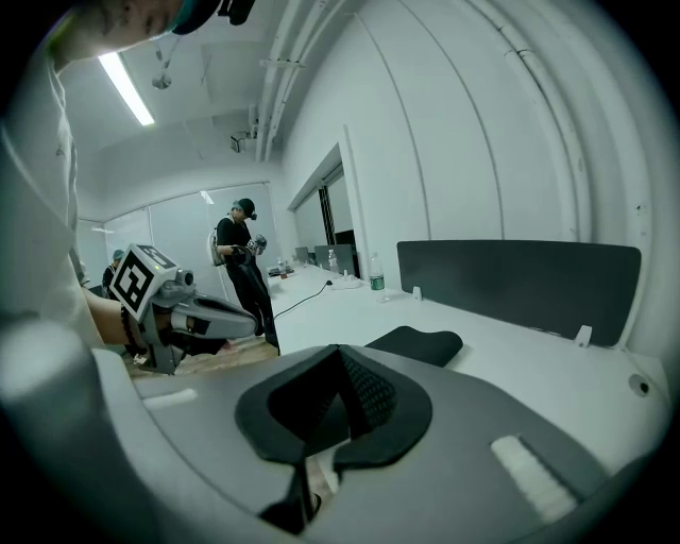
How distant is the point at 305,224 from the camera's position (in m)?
2.509

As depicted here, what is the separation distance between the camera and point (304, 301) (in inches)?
34.64

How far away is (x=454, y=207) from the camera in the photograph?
1.708ft

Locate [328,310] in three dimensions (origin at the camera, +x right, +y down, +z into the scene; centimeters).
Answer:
(-5.2, 19.4, 71.4)

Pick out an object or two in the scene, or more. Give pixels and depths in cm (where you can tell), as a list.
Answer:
- mat (417, 344): 37.7 cm
- person (242, 272)

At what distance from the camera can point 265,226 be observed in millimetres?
2731

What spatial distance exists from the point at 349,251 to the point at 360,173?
513 millimetres

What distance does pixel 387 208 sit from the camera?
2.697 feet

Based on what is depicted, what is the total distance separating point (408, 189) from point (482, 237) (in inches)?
15.27

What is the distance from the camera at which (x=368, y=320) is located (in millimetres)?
573

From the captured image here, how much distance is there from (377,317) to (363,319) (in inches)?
2.08

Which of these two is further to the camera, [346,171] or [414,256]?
[346,171]

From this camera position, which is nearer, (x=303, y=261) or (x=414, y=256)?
(x=414, y=256)

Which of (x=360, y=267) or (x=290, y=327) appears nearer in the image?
(x=290, y=327)

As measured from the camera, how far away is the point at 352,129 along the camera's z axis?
33.79 inches

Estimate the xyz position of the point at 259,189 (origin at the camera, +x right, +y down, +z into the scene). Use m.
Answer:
(-1.486, -1.448, 2.613)

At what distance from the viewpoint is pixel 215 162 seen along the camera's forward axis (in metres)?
2.171

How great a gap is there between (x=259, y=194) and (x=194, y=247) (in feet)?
4.873
